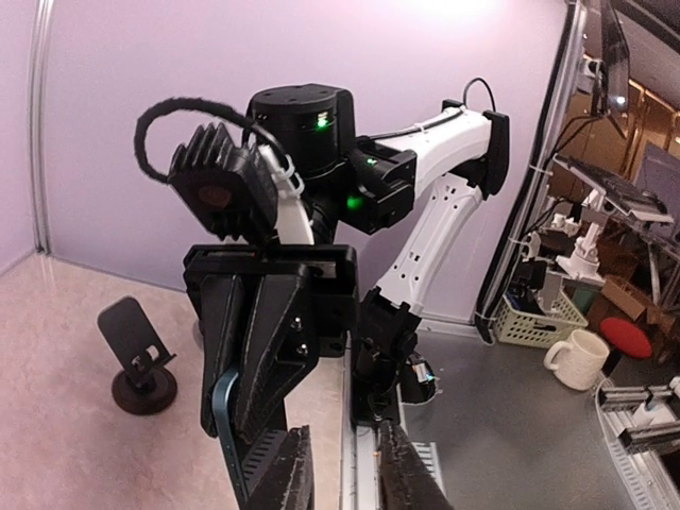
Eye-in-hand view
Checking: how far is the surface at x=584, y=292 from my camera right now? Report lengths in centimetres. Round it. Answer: 109 centimetres
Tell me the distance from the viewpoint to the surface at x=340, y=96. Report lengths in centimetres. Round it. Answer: 23 centimetres
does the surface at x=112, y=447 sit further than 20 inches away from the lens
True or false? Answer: false
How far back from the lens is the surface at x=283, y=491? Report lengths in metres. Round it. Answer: 0.06 metres
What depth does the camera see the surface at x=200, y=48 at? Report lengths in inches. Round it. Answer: 22 inches
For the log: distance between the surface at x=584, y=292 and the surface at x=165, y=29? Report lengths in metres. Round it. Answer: 1.37 metres
